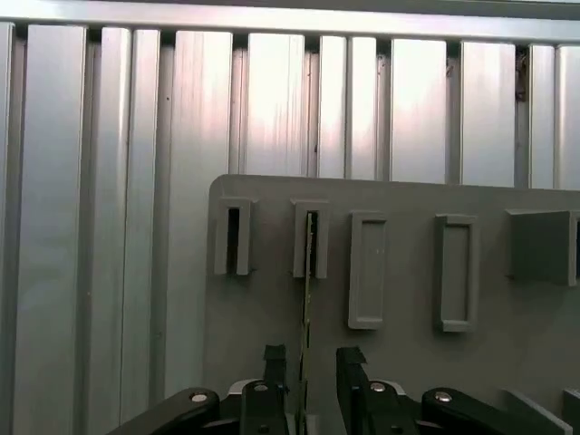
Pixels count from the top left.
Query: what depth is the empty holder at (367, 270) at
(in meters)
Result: The empty holder at (367, 270) sits about 0.180 meters away.
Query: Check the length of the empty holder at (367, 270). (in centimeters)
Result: About 5.8 centimeters, I think.
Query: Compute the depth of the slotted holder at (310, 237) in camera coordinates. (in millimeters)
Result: Depth: 166 millimeters.
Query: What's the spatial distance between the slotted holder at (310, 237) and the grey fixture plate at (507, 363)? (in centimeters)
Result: 12.9 centimeters or so.
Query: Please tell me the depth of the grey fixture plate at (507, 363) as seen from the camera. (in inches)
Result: Approximately 7.4 inches.
